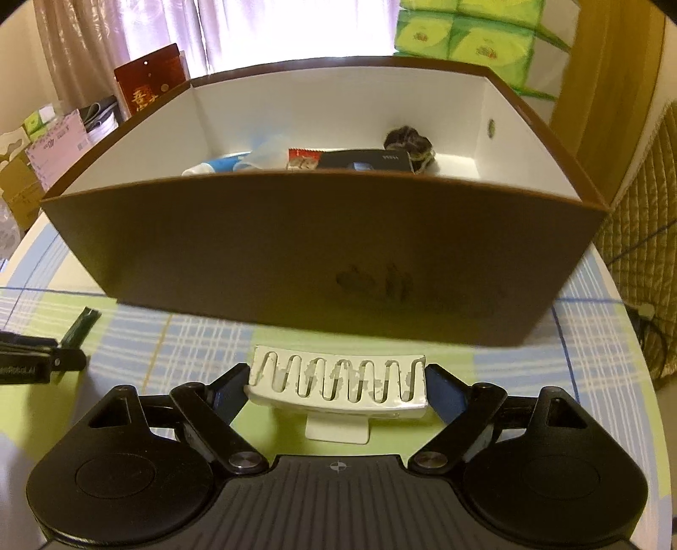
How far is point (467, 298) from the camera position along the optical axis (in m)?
0.151

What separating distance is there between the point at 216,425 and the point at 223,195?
0.304 ft

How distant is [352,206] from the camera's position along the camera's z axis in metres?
0.118

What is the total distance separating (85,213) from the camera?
14.4 cm

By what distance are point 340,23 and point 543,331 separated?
1.323 meters

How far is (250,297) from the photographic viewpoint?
0.606ft

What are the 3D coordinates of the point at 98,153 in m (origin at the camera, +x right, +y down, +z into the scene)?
(-0.205, -0.119, 0.193)

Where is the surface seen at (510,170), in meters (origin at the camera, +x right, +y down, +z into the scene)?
(0.137, -0.097, 0.211)

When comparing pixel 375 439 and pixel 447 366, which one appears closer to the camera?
pixel 375 439

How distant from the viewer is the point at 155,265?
17.6 centimetres

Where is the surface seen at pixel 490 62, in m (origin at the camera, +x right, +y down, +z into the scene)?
(0.186, -0.281, 0.276)

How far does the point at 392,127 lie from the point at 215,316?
0.878ft

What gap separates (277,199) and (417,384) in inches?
3.63

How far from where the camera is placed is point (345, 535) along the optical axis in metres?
0.038

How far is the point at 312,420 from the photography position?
163 millimetres

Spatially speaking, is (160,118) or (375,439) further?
(160,118)

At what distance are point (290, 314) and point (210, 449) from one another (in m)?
0.135

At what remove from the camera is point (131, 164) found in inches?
9.28

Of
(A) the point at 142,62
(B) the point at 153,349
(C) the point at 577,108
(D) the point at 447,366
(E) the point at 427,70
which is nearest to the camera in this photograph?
(D) the point at 447,366

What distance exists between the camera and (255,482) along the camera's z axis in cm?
5.0

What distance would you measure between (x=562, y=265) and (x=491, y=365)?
3.34 inches

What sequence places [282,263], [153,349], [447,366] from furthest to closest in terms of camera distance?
[153,349] > [447,366] > [282,263]

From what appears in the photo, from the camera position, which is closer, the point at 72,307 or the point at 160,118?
the point at 72,307
